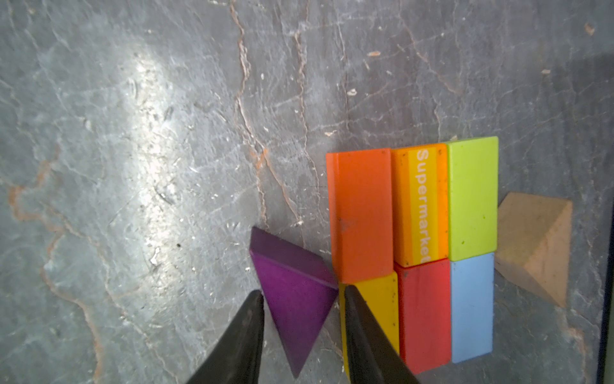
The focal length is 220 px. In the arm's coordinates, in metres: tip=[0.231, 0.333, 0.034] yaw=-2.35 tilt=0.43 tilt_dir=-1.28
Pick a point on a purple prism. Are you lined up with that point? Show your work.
Purple prism: pixel (292, 299)
Where the gripper would land: (303, 308)
Offset right in the picture ~ -0.006 m
Offset up in the picture ~ 0.009 m
Picture right, in the arm's axes = (cos(yaw), sin(yaw)) = (cos(-2.35), sin(-2.35)) = (-0.703, -0.711)
Picture up, in the arm's axes = (-sin(yaw), cos(yaw)) = (0.711, -0.703)
Move = offset right * picture right + offset up * picture up = -0.006 * (-0.703, -0.711) + 0.009 * (0.711, -0.703) = (0.011, -0.002) m
New position = tip + move = (0.231, 0.333) + (0.011, -0.002) = (0.242, 0.331) m
Length of the move = sqrt(0.011**2 + (-0.002)**2) = 0.011 m
Lined up (within 0.02 m)? 0.011 < 0.02, so yes
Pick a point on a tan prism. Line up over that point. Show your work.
Tan prism: pixel (531, 246)
Where the gripper would land: (303, 308)
Offset right in the picture ~ 0.118 m
Offset up in the picture ~ 0.021 m
Picture right, in the arm's axes = (cos(yaw), sin(yaw)) = (cos(-2.35), sin(-2.35)) = (-0.703, -0.711)
Picture up, in the arm's axes = (-sin(yaw), cos(yaw)) = (0.711, -0.703)
Move = offset right * picture right + offset up * picture up = 0.118 * (-0.703, -0.711) + 0.021 * (0.711, -0.703) = (-0.068, -0.099) m
New position = tip + move = (0.231, 0.333) + (-0.068, -0.099) = (0.163, 0.234) m
Length of the move = sqrt((-0.068)**2 + (-0.099)**2) = 0.120 m
Already lined up (within 0.02 m)? 0.120 >= 0.02, so no
